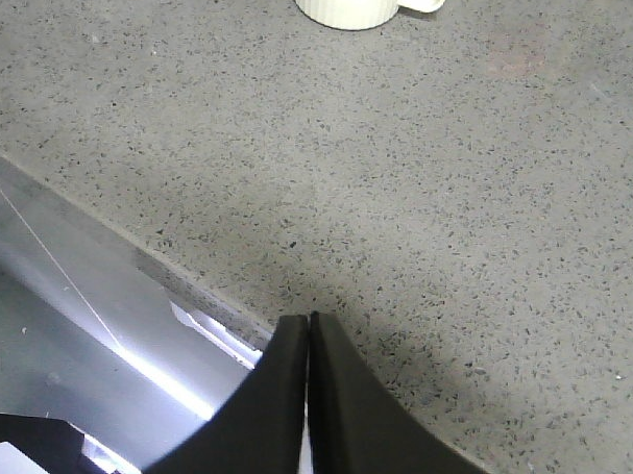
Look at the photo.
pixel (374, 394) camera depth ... 8.1 cm
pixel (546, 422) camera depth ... 22.2 cm
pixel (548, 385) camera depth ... 22.9 cm
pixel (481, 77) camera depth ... 32.9 cm
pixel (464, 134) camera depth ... 30.3 cm
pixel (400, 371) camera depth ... 22.7 cm
